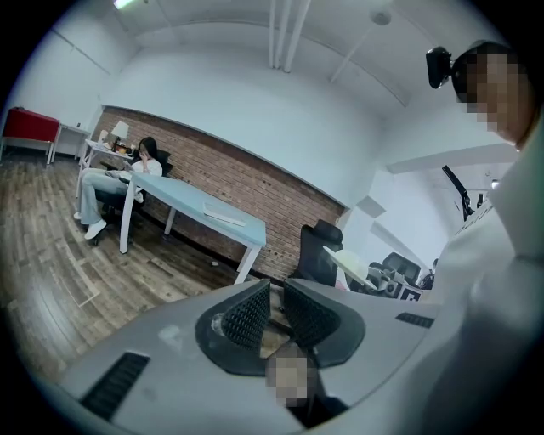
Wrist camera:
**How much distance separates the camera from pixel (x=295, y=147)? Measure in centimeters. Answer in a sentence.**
From the lens, pixel (x=295, y=147) is about 141.7 centimeters away.

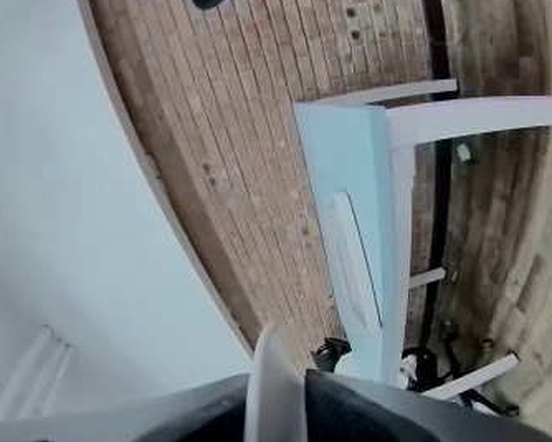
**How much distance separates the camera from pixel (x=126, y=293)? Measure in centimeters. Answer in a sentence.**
From the lens, pixel (x=126, y=293) is about 128.6 centimeters away.

